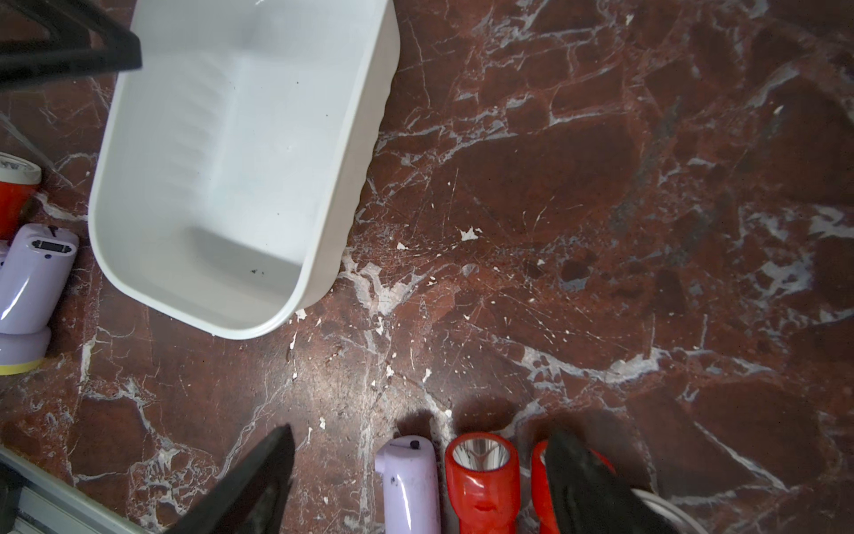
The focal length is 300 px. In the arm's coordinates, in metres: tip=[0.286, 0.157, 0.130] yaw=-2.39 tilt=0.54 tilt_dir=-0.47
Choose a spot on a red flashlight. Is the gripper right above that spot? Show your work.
Red flashlight: at (481, 459)
Spot straight below the gripper: (452, 350)
Error right in the image ≈ 0.020 m
Error up in the image ≈ -0.060 m
Image right, in the arm's axes = (cos(yaw), sin(yaw)) = (cos(-2.39), sin(-2.39)) = (-0.731, -0.683)
Image up, in the arm's axes = (-sin(yaw), cos(yaw)) = (0.683, -0.731)
Move = error right × image right + error up × image up = 0.020 × (-0.731, -0.683) + (-0.060) × (0.683, -0.731) = (-0.056, 0.030) m
Goal = tip + move = (0.286, 0.157) + (-0.056, 0.030) = (0.230, 0.187) m
Length of the move = √((-0.056)² + 0.030²) = 0.064 m
Lined up (within 0.02 m)? 0.064 ≥ 0.02, so no
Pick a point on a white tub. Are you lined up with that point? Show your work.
White tub: at (247, 114)
Spot straight below the gripper: (452, 350)
Error right in the image ≈ -0.168 m
Error up in the image ≈ 0.173 m
Image right, in the arm's axes = (cos(yaw), sin(yaw)) = (cos(-2.39), sin(-2.39)) = (-0.731, -0.683)
Image up, in the arm's axes = (-sin(yaw), cos(yaw)) = (0.683, -0.731)
Move = error right × image right + error up × image up = -0.168 × (-0.731, -0.683) + 0.173 × (0.683, -0.731) = (0.241, -0.012) m
Goal = tip + move = (0.286, 0.157) + (0.241, -0.012) = (0.527, 0.145) m
Length of the move = √(0.241² + (-0.012)²) = 0.241 m
Lined up (within 0.02 m)? 0.241 ≥ 0.02, so no
